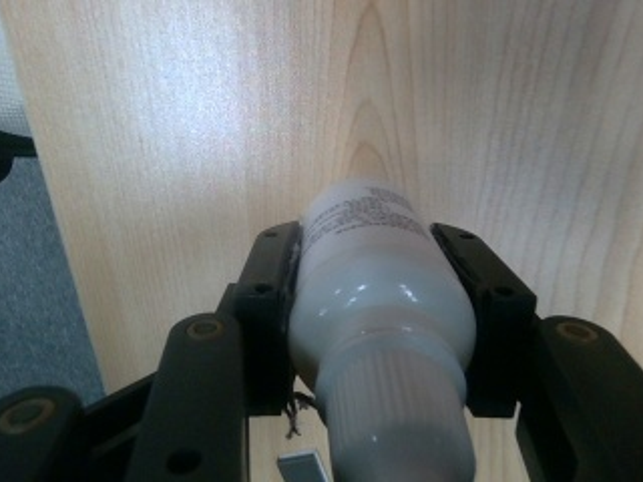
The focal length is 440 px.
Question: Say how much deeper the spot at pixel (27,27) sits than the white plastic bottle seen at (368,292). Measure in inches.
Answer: roughly 3.1 in

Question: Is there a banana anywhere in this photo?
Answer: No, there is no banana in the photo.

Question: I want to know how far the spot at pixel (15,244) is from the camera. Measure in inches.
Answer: roughly 34.0 in

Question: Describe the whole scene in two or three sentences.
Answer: A black two-fingered gripper holds a white bottle with a ribbed cap and printed text on its body. Below it is a light wood-grain surface, with a blue-grey floor visible past its edge on the left. Part of a small flat object with a grey top shows near the bottom of the view.

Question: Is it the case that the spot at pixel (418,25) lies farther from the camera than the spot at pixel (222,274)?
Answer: no

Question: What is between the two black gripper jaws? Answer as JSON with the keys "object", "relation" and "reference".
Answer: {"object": "white bottle", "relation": "between", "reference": "black gripper jaws"}

